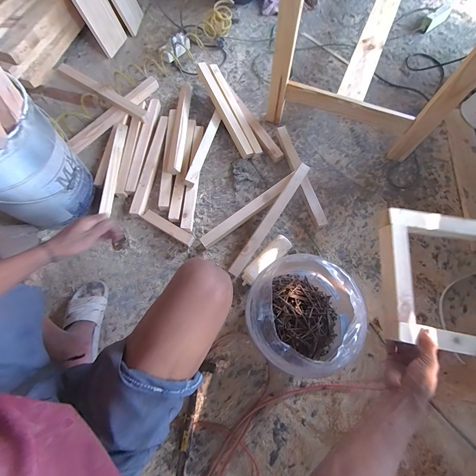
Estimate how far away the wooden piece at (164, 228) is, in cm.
83.0
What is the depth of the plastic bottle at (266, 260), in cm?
77.8
